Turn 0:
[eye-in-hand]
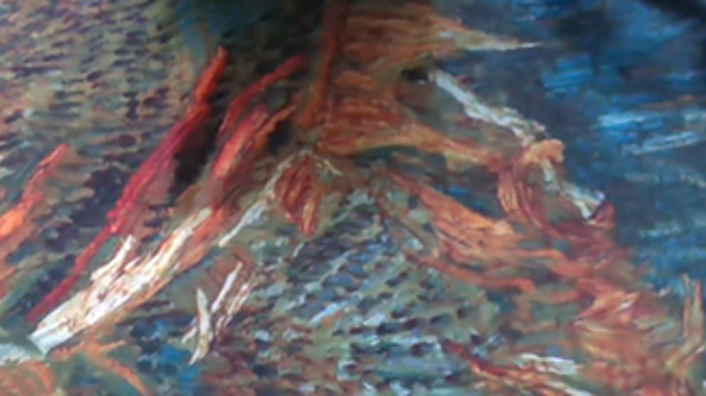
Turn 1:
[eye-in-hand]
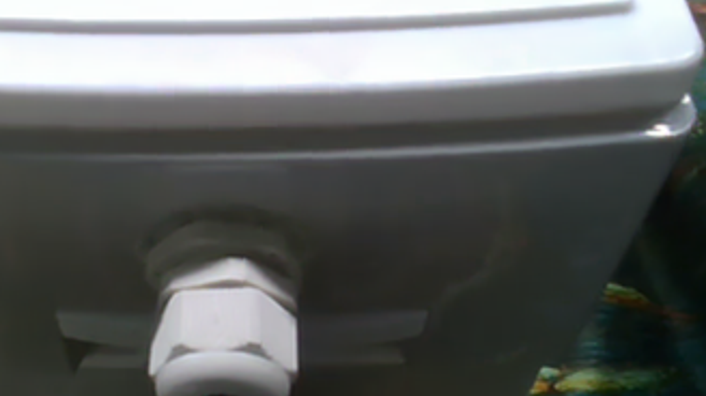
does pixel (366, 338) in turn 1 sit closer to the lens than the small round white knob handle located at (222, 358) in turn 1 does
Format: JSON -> {"estimate": false}
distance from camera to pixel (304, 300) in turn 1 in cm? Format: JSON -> {"estimate_cm": 21.8}
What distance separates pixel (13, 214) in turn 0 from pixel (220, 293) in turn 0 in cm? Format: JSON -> {"estimate_cm": 10.1}
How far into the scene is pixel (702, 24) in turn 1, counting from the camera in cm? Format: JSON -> {"estimate_cm": 45.4}
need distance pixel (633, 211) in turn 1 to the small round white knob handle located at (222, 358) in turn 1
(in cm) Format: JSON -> {"estimate_cm": 9.3}
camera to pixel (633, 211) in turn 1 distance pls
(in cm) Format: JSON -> {"estimate_cm": 20.8}
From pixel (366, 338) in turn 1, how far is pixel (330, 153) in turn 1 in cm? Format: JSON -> {"estimate_cm": 7.0}
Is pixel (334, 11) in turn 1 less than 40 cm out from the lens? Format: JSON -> {"estimate": true}
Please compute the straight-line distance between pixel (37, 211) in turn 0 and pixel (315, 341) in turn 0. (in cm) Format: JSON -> {"estimate_cm": 13.8}
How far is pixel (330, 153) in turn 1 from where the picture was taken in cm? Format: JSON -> {"estimate_cm": 17.9}
